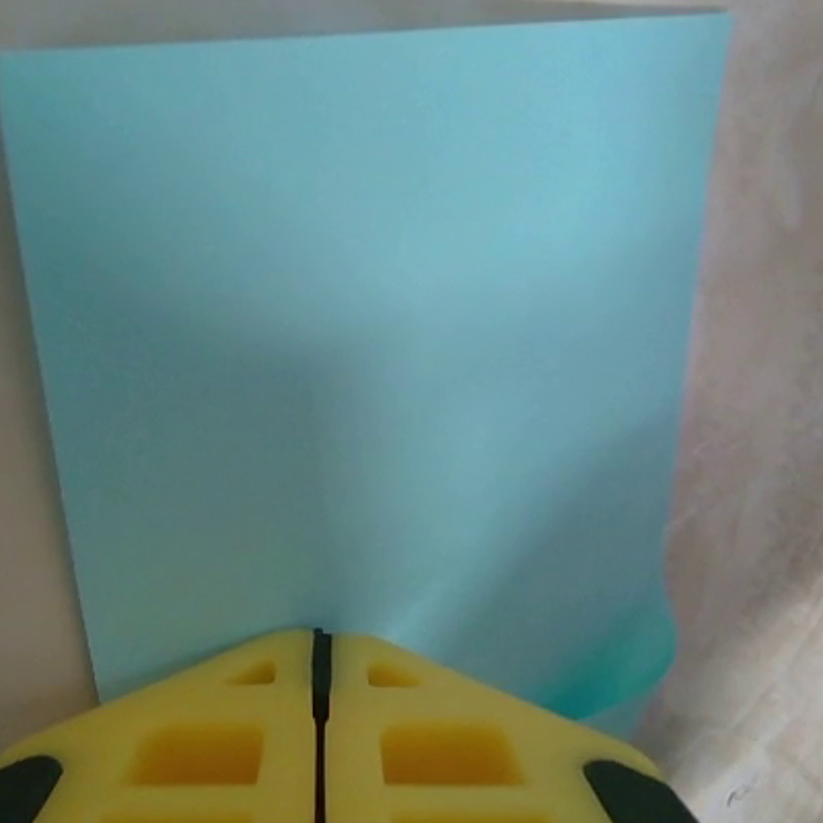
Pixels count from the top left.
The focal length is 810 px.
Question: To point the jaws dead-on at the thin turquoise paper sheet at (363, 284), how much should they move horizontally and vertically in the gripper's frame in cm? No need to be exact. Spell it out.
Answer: Right by zero centimetres / up by four centimetres

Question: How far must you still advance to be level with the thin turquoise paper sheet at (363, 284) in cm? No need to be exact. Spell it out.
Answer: One centimetre

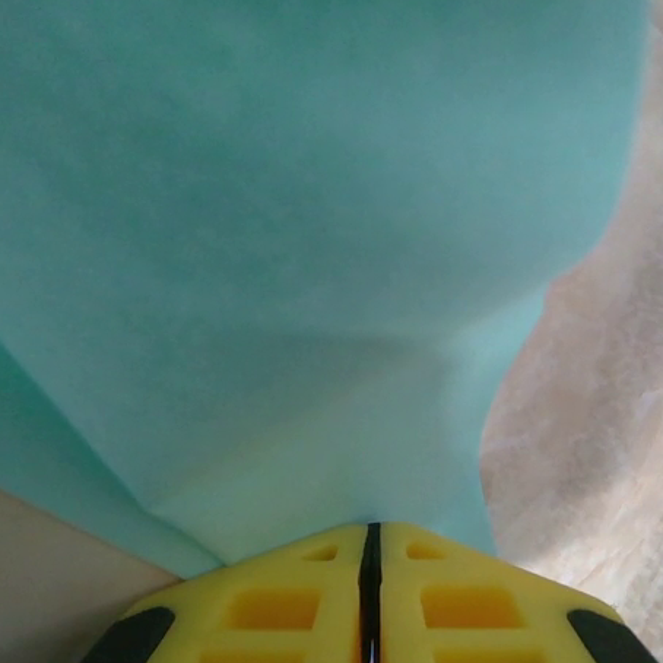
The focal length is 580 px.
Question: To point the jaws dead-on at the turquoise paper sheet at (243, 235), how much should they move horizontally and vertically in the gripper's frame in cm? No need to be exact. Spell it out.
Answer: Left by one centimetre / up by five centimetres

